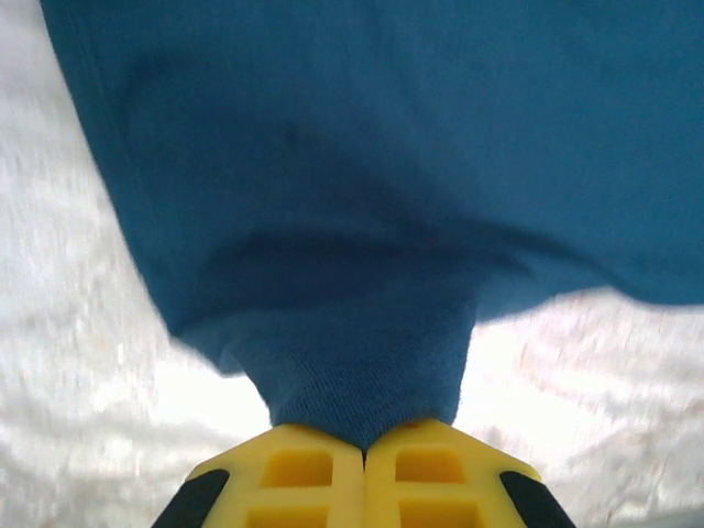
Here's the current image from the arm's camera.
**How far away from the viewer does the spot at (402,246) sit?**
About 0.231 m

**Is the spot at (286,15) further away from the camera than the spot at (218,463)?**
Yes

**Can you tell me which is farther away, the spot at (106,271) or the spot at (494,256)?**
The spot at (494,256)

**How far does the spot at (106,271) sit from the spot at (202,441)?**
About 0.097 m

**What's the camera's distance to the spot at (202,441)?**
About 0.219 m

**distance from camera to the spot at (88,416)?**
About 0.201 m

